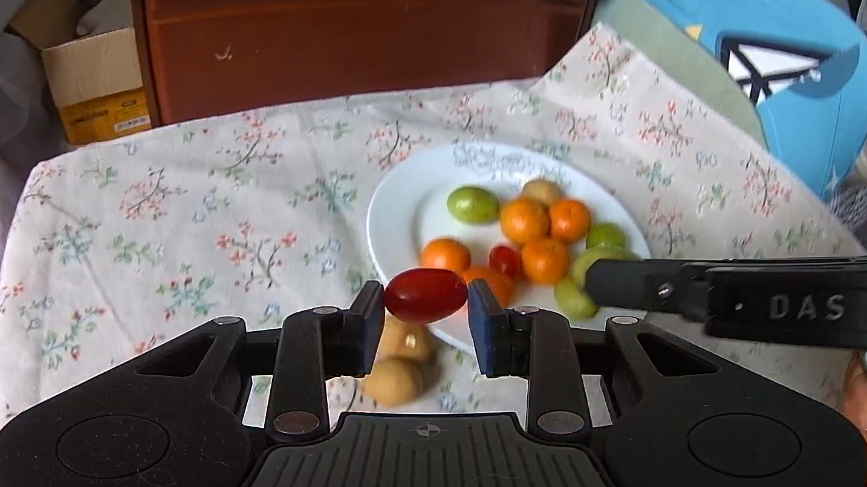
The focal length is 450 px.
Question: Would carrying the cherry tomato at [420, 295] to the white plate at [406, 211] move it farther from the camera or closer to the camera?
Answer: farther

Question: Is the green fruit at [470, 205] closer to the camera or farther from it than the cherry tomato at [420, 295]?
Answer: farther

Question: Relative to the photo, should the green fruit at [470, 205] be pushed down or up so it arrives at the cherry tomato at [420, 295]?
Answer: down

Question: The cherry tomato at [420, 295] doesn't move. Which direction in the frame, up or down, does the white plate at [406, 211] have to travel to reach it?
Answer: down

